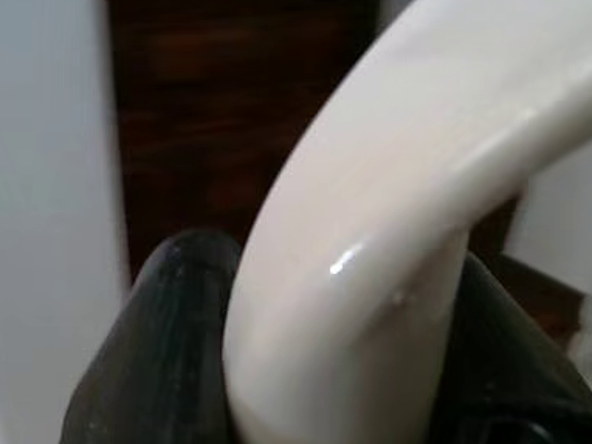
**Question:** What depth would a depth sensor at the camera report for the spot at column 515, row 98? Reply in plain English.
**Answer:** The distance from the camera to the spot at column 515, row 98 is 6.6 centimeters.

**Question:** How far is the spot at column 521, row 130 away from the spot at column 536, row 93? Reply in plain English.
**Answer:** Measured point to point, the spot at column 521, row 130 and the spot at column 536, row 93 are 0.4 centimeters apart.

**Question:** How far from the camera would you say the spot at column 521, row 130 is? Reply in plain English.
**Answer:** Along the camera's viewing axis, the spot at column 521, row 130 is 6.5 centimeters out.

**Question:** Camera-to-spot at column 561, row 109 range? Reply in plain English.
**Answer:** The estimated depth of the spot at column 561, row 109 from the camera is 6.4 centimeters.

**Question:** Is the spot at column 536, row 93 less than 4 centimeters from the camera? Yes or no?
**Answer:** no

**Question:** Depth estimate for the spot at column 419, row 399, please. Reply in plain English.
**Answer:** The camera sees the spot at column 419, row 399 at a depth of 6.1 centimeters.

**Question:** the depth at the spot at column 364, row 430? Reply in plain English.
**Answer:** From where the picture was taken, the spot at column 364, row 430 is about 5.8 centimeters away.

